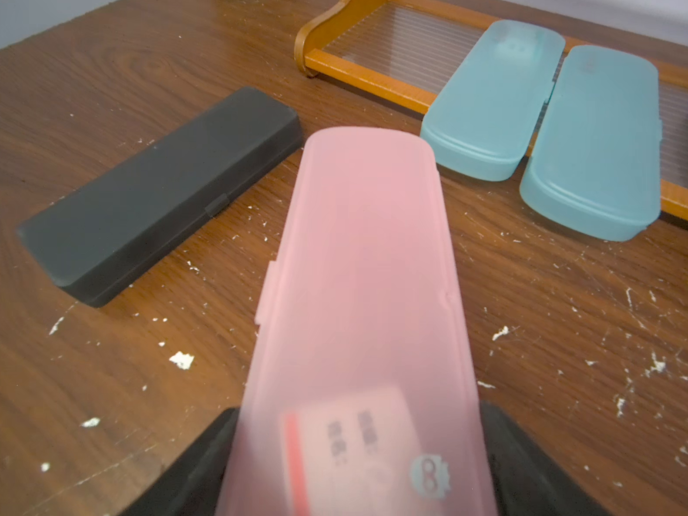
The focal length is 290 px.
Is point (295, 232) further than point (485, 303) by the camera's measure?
No

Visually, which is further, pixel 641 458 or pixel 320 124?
pixel 320 124

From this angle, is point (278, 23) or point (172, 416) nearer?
point (172, 416)

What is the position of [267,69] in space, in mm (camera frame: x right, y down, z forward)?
(-92, -213, 355)

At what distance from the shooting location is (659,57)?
13.87 inches

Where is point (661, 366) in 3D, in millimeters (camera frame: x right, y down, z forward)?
(186, 59, 168)

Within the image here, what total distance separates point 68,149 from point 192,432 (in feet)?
0.956

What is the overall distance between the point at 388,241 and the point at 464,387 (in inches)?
2.46

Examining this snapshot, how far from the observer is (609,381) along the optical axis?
0.165 meters

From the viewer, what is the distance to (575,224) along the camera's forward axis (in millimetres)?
184

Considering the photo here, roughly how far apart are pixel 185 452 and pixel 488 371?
0.157 meters

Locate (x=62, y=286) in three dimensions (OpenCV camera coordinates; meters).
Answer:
(-0.164, 0.016, 0.172)

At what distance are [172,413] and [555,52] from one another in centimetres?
42.5

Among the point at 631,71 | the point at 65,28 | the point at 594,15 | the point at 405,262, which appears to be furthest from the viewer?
the point at 65,28

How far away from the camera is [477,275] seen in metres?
0.203

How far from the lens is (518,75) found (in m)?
0.263

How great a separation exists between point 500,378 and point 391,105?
0.259 metres

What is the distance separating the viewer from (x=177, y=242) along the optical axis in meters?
0.214

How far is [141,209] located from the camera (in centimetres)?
20.1

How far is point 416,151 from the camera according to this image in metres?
0.168

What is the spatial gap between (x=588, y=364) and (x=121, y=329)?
0.936ft

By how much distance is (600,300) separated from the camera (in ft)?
0.623

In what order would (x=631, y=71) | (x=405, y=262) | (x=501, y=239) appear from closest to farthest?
(x=405, y=262)
(x=501, y=239)
(x=631, y=71)
